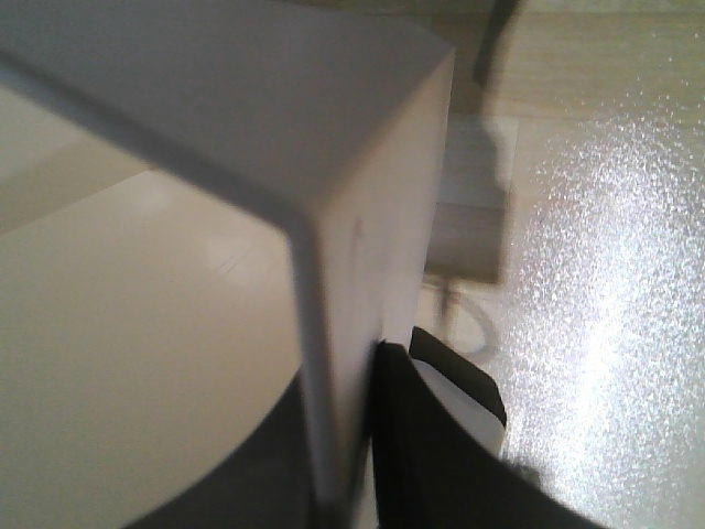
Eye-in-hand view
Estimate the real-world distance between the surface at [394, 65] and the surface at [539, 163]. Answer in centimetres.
about 66.1 cm

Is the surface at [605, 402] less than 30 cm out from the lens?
no

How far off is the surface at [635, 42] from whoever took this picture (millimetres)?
about 670 mm

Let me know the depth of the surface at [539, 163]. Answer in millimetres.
about 722 mm

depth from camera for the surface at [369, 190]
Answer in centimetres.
about 7.7 cm

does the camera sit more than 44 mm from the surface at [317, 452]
yes

